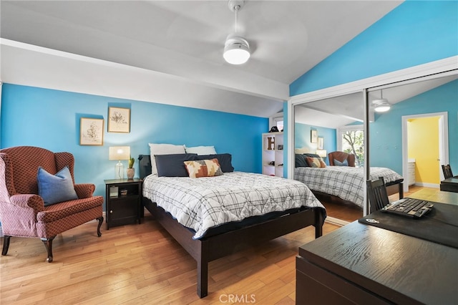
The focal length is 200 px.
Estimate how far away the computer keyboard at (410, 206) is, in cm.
115.4
